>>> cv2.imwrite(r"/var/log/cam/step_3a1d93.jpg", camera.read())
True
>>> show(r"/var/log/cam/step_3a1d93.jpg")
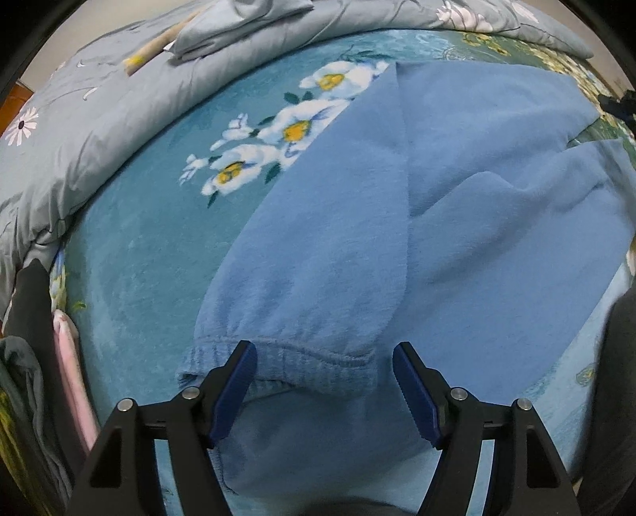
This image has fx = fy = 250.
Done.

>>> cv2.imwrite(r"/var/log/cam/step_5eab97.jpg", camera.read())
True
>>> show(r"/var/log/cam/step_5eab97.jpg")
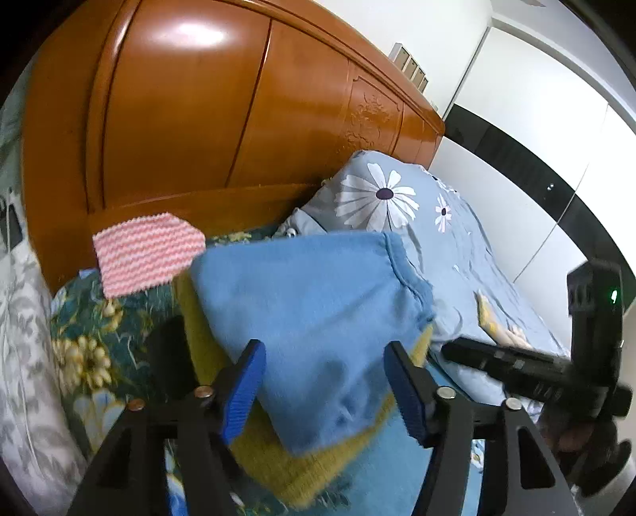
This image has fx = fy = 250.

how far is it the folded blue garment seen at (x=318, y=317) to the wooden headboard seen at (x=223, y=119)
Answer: 37.9 centimeters
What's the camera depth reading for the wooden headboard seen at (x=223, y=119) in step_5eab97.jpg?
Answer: 33.0 centimeters
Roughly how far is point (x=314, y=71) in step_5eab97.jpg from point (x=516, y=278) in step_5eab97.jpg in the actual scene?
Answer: 172.8 centimeters
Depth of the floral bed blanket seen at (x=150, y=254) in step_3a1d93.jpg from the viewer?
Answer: 18.8 centimeters
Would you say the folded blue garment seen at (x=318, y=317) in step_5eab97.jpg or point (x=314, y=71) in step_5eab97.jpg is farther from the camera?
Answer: point (x=314, y=71) in step_5eab97.jpg
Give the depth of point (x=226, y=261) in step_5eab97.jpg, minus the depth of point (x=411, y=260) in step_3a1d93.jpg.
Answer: 4.4 centimeters
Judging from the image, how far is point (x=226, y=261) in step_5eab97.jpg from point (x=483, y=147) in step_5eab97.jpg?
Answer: 179.7 centimeters
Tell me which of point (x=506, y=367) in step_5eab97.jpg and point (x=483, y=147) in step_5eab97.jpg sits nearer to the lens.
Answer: point (x=506, y=367) in step_5eab97.jpg
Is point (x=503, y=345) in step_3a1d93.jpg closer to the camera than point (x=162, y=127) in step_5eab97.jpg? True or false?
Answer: true
